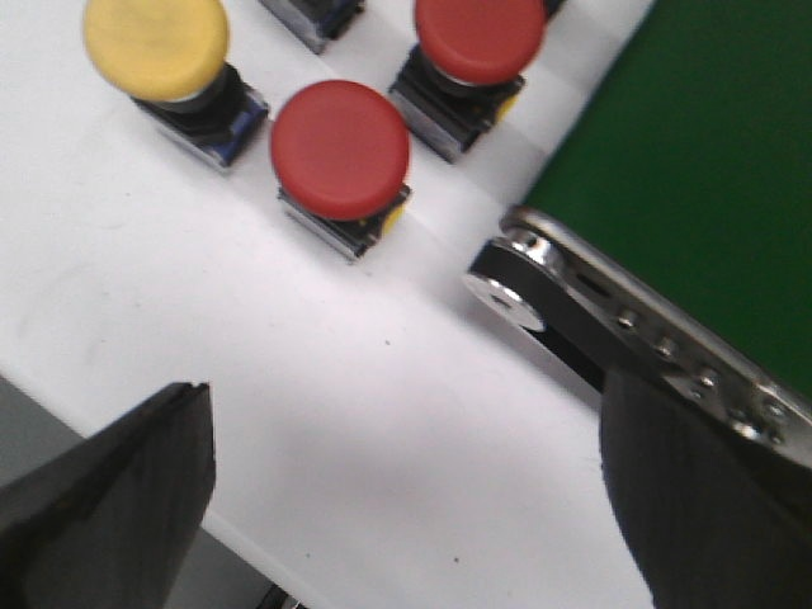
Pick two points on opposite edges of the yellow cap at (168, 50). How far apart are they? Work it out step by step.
Real size ≈ 3.6 cm
Edge pixels: (88, 50), (226, 50)
Size in the image = 226 - 88 = 138 px
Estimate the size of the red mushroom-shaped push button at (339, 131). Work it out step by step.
Real size ≈ 3.9 cm
Edge pixels: (339, 80), (339, 220)
Size in the image = 220 - 80 = 140 px
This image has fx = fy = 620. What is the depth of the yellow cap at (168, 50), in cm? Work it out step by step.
Depth = focal length · real size / size in the image = 620 · 3.6 / 138 = 16.2 cm
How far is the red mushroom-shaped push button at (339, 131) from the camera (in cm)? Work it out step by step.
Depth = focal length · real size / size in the image = 620 · 3.9 / 140 = 17.3 cm
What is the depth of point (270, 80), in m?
0.249
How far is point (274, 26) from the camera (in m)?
0.253
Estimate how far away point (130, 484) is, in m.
0.081
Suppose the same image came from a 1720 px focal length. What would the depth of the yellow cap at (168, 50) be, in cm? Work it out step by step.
Depth = focal length · real size / size in the image = 1720 · 3.6 / 138 = 44.9 cm
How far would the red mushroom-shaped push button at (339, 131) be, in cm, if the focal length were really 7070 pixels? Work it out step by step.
Depth = focal length · real size / size in the image = 7070 · 3.9 / 140 = 196.9 cm
